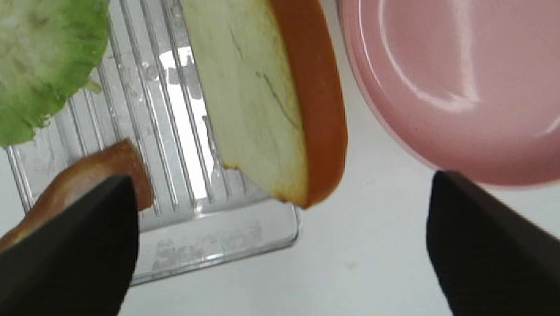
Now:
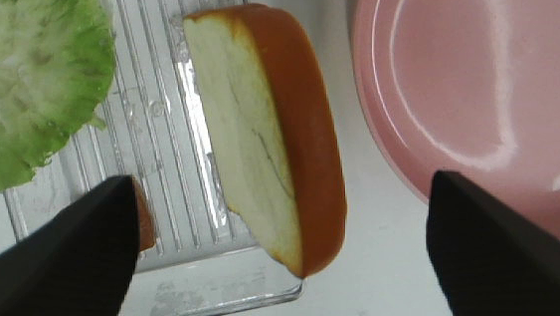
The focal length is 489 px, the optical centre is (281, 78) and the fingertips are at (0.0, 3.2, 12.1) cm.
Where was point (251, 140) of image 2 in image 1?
[254, 84]
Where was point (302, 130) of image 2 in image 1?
[308, 63]
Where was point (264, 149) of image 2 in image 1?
[269, 88]
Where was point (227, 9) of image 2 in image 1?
out of view
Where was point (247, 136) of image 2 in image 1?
[249, 82]
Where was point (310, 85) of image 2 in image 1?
[315, 22]
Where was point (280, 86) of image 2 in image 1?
[288, 22]
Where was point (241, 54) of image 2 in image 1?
[246, 0]
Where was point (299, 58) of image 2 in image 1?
out of view
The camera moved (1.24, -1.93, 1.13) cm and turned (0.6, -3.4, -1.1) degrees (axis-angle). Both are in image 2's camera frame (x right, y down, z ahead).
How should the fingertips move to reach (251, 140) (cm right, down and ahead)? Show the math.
Match in image 1: (254, 84)
Lens distortion: small
Corrected for the turn = (254, 84) rotated by (-0.6, 3.4, 1.1) degrees = (283, 89)
Disparity in y = 89 - 140 = -51 px
Pixels from centre = 89 - 78 = 11 px
Depth = (focal length × move down - pixels from centre × move ahead) / disparity = (489 × (-1.93) - 11 × 1.13) / (-51) = (-943.77 - 12.43) / (-51) = -956.2 / (-51) = 18.7 cm
Right of the camera = (x - centre x) × depth / focal length = (251 - 281) × 18.7 / 489 = -1.1 cm
Down from the camera = (y - centre y) × depth / focal length = (140 - 78) × 18.7 / 489 = 2.4 cm
From the fingertips = (right, down, depth) - fingertips = (-1.1, 2.4, 18.7) - (0.0, 3.2, 12.1) = (-1.1, -0.8, 6.6) cm
Would closing now pinch that exact spot? no
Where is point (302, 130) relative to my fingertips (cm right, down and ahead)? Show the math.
Match in image 1: (308, 63)
Lens distortion: small
Corrected for the turn = (308, 63) rotated by (-0.6, 3.4, 1.1) degrees = (337, 69)
Disparity in y = 69 - 130 = -61 px
Pixels from centre = 69 - 78 = -9 px
Depth = (focal length × move down - pixels from centre × move ahead) / disparity = (489 × (-1.93) - (-9) × 1.13) / (-61) = (-943.77 - (-10.17)) / (-61) = -933.6 / (-61) = 15.3 cm
Right of the camera = (x - centre x) × depth / focal length = (302 - 281) × 15.3 / 489 = 0.7 cm
Down from the camera = (y - centre y) × depth / focal length = (130 - 78) × 15.3 / 489 = 1.6 cm
From the fingertips = (right, down, depth) - fingertips = (0.7, 1.6, 15.3) - (0.0, 3.2, 12.1) = (0.7, -1.6, 3.2) cm
Would closing now pinch that exact spot? no
